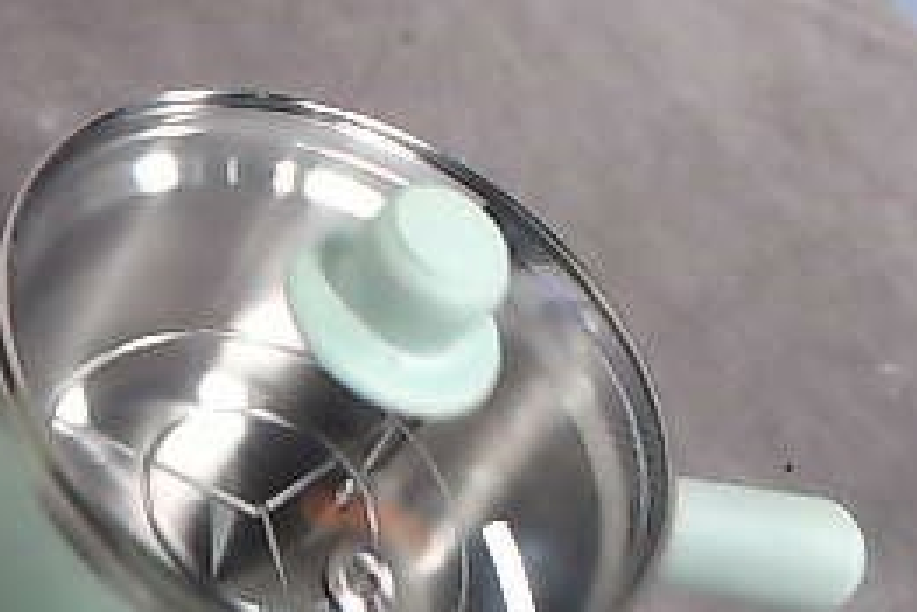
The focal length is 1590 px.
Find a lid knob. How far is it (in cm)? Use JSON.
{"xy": [390, 295], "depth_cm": 31.4}
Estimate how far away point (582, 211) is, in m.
0.666
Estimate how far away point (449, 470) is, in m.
0.362
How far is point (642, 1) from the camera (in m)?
0.795
